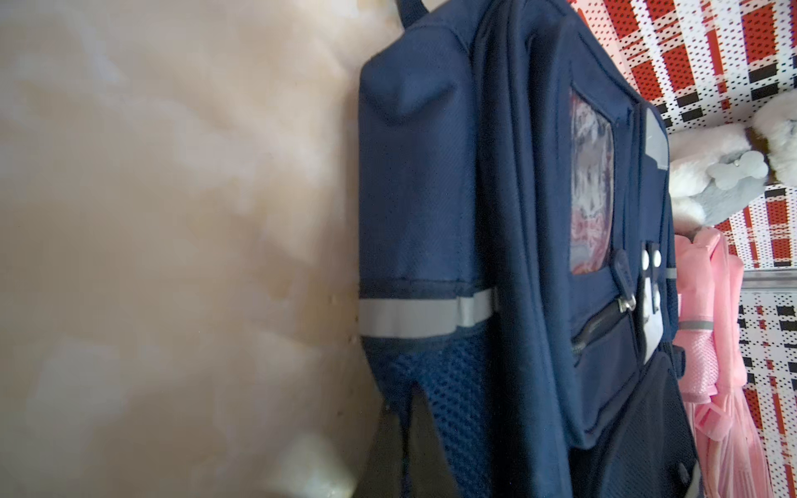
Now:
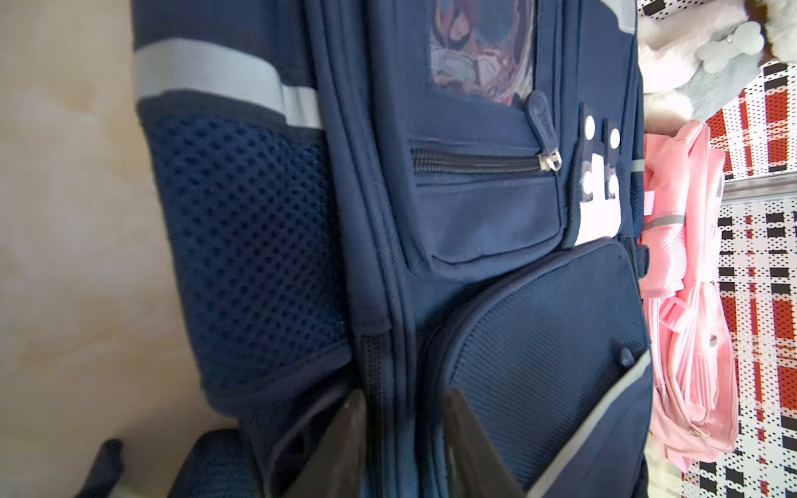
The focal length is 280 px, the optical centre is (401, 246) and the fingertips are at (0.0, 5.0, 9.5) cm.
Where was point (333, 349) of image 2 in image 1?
out of view
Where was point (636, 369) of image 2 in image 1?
[693, 487]
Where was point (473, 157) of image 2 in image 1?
[588, 322]
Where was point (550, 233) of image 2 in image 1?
[632, 369]
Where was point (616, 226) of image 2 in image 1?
[660, 336]
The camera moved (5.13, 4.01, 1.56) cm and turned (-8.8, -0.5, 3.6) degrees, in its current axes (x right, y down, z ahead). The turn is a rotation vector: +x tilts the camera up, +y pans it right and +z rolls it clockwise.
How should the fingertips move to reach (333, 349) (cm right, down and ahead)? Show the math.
Match in image 1: out of view, so can't triangulate
Depth ≈ 8.0 cm
Right of the camera ≈ -1.9 cm
Down from the camera ≈ 2.8 cm
Offset = (right, down, depth) - fingertips = (-1.9, 2.8, 8.0) - (0.0, 5.0, 9.5) = (-1.9, -2.2, -1.5) cm
Between the fingers? no
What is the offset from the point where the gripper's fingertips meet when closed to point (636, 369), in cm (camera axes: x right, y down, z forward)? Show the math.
Match in image 1: (693, 487)
Lens distortion: small, but non-square pixels can throw off triangulation
Depth ≈ 20.7 cm
Right of the camera ≈ 17.5 cm
Down from the camera ≈ 8.6 cm
Offset = (right, down, depth) - fingertips = (17.5, 8.6, 20.7) - (0.0, 5.0, 9.5) = (17.5, 3.6, 11.2) cm
Between the fingers? no
